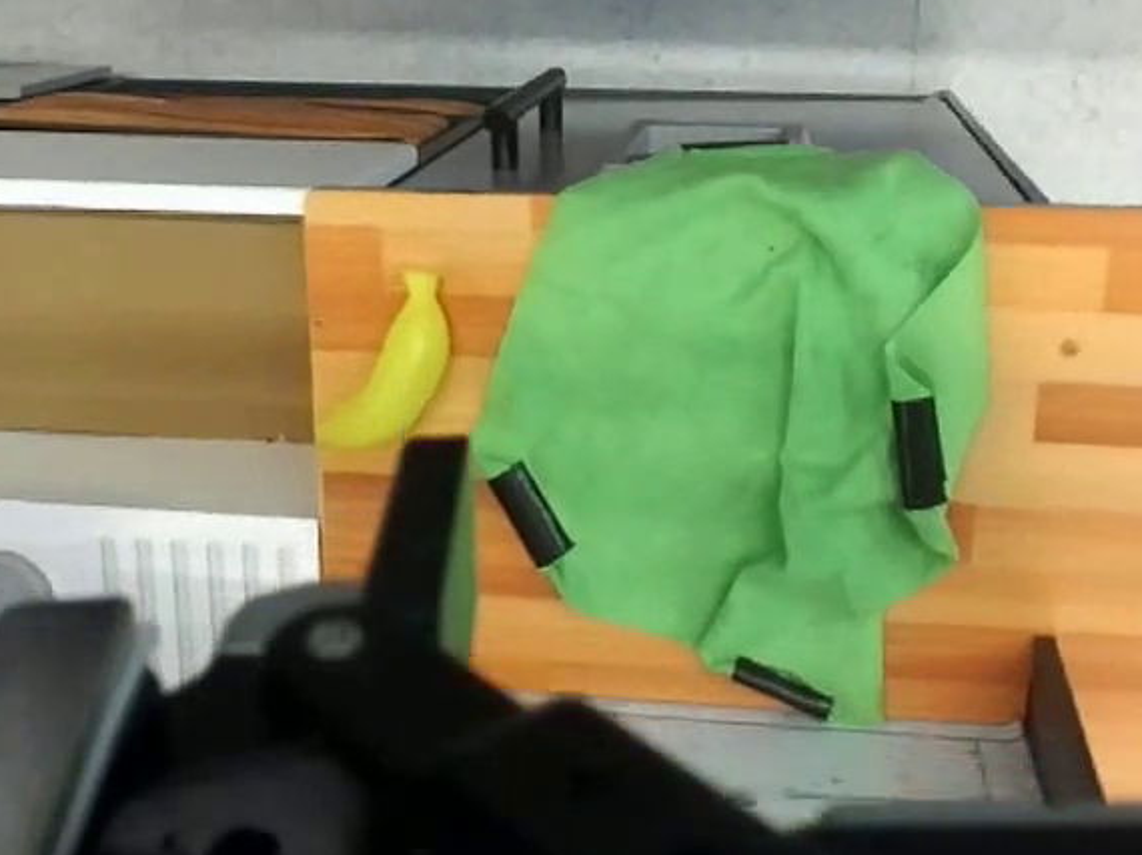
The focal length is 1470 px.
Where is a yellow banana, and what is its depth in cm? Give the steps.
Pixel: (401, 369)
Edges: (352, 450), (440, 302)
Apparent span = √((440 − 352)² + (450 − 302)²) = 172 px
Actual span ≈ 8.2 cm
Depth = focal length × actual span ÷ apparent span = 1470 × 8.2 ÷ 172 = 70.1 cm
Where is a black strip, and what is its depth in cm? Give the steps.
Pixel: (920, 455)
Edges: (911, 400), (926, 511)
Apparent span = √((926 − 911)² + (511 − 400)²) = 112 px
Actual span ≈ 4.8 cm
Depth = focal length × actual span ÷ apparent span = 1470 × 4.8 ÷ 112 = 63.0 cm
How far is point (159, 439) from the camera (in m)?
0.830
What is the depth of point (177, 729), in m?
0.112
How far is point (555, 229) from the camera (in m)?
0.647
